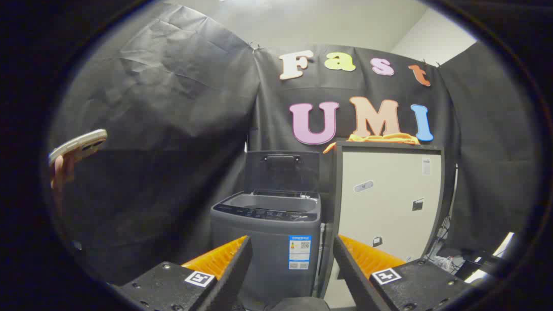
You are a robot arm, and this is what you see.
Not the pixel distance, the real one: how far is the cream cabinet located at <388, 203> from the grey top-loading washing machine located at <272, 244>, in centimeters? Answer: Roughly 35.7 cm
Not the pixel distance, the real one: how far is the spot at <203, 85> from the spot at <307, 254>, in centimeters? Answer: Roughly 85.4 cm
Not the pixel distance, the real one: how far is the spot at <265, 263> from the spot at <345, 60>, in centimeters? Answer: Roughly 141.9 cm
Not the pixel distance, the real one: how far is the spot at <183, 91> from the spot at <205, 211>, in centimeters? Answer: Roughly 59.6 cm
What's the camera depth reading for the spot at <205, 211>, in centimeters? Answer: Roughly 66.6 cm
What's the camera depth reading for the grey top-loading washing machine located at <272, 244>, in centimeters? Answer: Roughly 41.2 cm
